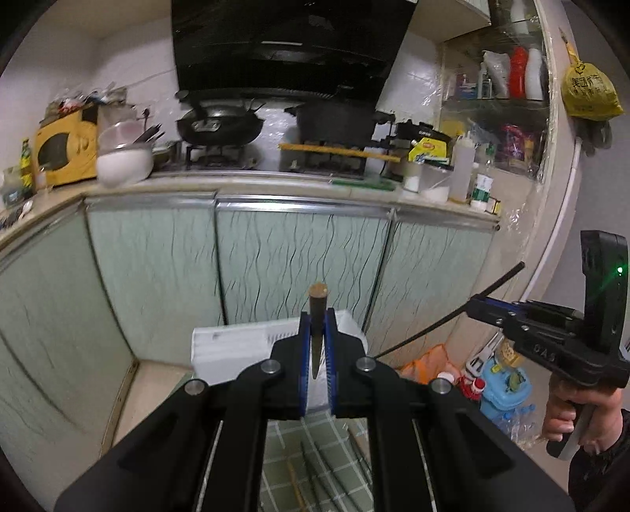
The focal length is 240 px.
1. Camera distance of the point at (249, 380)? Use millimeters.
69 millimeters or so.
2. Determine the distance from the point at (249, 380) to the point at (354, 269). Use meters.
I'd say 0.617 meters.
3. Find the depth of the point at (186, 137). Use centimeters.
It's roughly 63.6 centimeters from the lens.
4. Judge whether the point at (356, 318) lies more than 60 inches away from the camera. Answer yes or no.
No
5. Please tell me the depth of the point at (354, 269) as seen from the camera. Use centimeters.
The depth is 67.2 centimeters.
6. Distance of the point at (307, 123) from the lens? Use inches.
Its depth is about 28.4 inches.
